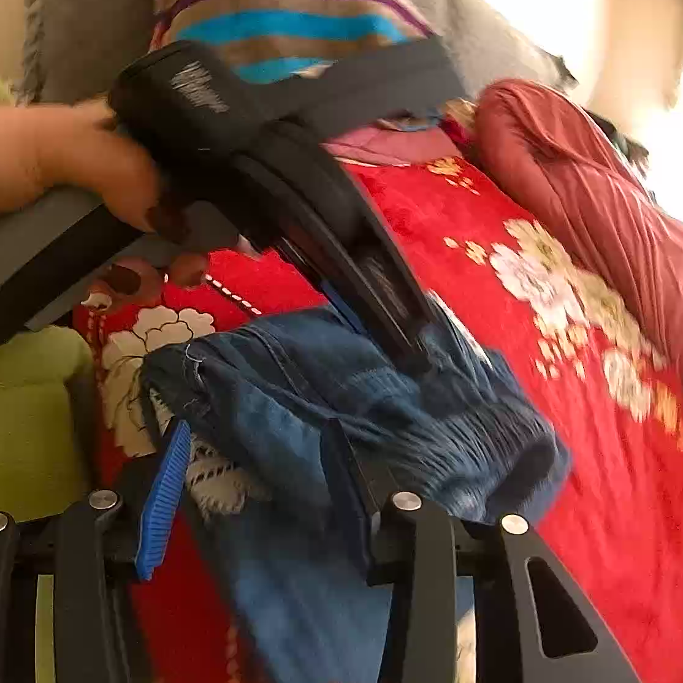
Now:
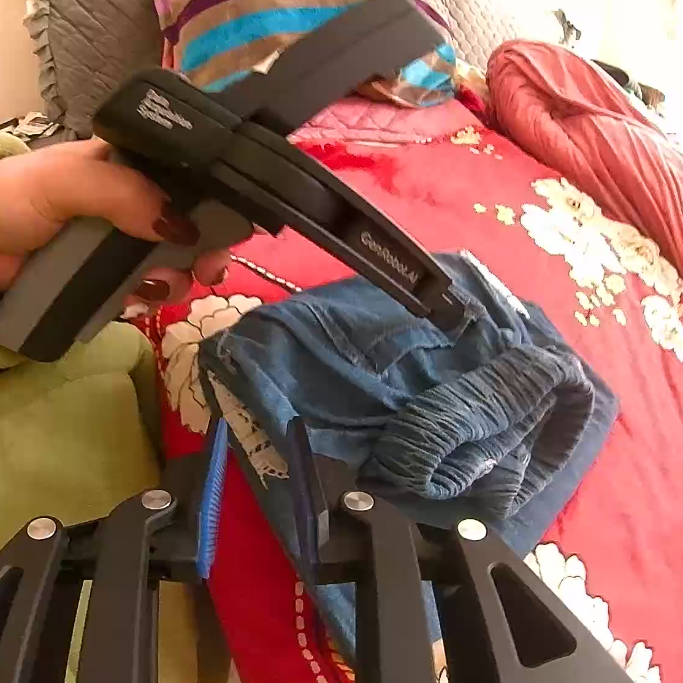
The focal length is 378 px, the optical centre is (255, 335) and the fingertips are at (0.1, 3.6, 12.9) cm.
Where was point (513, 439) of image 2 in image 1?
[488, 483]
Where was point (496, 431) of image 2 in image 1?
[478, 473]
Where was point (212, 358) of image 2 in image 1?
[162, 374]
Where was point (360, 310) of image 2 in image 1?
[327, 343]
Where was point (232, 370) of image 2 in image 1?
[197, 385]
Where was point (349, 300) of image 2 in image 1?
[315, 331]
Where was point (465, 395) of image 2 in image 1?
[452, 435]
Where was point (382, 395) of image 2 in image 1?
[359, 428]
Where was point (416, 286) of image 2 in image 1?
[406, 322]
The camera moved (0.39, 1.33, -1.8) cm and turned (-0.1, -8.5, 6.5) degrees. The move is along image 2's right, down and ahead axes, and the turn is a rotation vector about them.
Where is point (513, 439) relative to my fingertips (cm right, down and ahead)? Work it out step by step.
Match in image 1: (488, 483)
Lens distortion: too large to triangulate
Depth: about 13.2 cm
Right of the camera: about 11.3 cm
Down from the camera: about 4.5 cm
From the fingertips = (right, down, depth) - fingertips = (11.3, 4.5, 13.2) - (0.1, 3.6, 12.9) = (11.2, 0.9, 0.3) cm
Between the fingers? no
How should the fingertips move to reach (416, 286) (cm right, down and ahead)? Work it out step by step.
Match in image 1: (406, 322)
Lens distortion: too large to triangulate
Depth: about 11.4 cm
Right of the camera: about 5.2 cm
Down from the camera: about -1.6 cm
From the fingertips = (right, down, depth) - fingertips = (5.2, -1.6, 11.4) - (0.1, 3.6, 12.9) = (5.1, -5.2, -1.5) cm
Between the fingers? no
